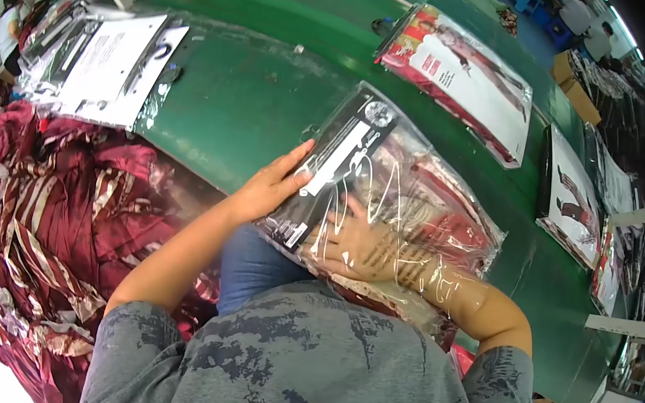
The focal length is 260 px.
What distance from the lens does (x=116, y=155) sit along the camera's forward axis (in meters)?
0.486

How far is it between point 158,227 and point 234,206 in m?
0.309

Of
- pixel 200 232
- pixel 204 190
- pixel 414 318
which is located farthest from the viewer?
pixel 204 190

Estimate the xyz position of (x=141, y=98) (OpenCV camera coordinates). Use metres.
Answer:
(-0.391, -0.243, 0.434)

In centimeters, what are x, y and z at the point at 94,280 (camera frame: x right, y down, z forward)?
(-48.2, 16.1, 36.5)

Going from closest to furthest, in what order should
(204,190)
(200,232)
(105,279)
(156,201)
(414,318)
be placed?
(200,232), (414,318), (105,279), (156,201), (204,190)

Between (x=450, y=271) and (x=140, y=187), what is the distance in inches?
26.72

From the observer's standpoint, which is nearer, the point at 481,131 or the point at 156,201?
the point at 481,131

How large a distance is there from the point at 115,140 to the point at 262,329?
0.778 meters

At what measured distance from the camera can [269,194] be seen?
0.346m

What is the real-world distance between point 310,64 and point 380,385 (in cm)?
54.2

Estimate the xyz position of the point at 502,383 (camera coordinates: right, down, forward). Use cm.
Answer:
(21.7, 19.6, 18.0)

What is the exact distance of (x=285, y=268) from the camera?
50.2 centimetres

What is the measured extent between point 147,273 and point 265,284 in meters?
0.254

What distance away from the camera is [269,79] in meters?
0.470

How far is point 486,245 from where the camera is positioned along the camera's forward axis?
14.60 inches

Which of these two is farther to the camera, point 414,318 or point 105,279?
point 105,279

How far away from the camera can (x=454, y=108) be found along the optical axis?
472mm

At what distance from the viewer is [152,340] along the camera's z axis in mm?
189

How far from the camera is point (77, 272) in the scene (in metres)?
0.339

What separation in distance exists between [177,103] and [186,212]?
0.276 m

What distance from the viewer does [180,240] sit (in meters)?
0.296
